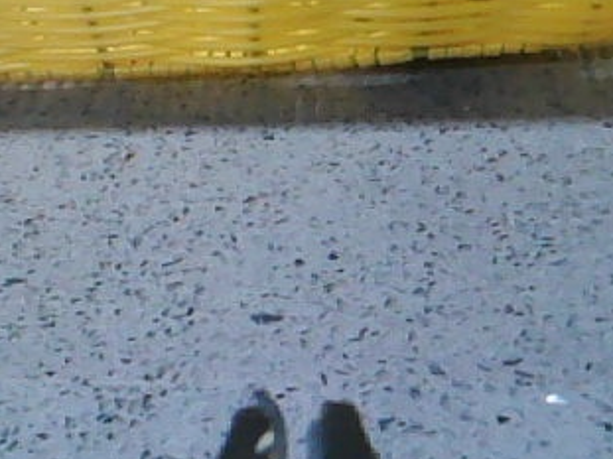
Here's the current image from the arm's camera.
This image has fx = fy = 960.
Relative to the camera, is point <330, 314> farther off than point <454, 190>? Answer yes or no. No
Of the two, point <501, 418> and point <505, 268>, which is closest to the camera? Point <501, 418>
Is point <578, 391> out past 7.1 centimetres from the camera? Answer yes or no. Yes
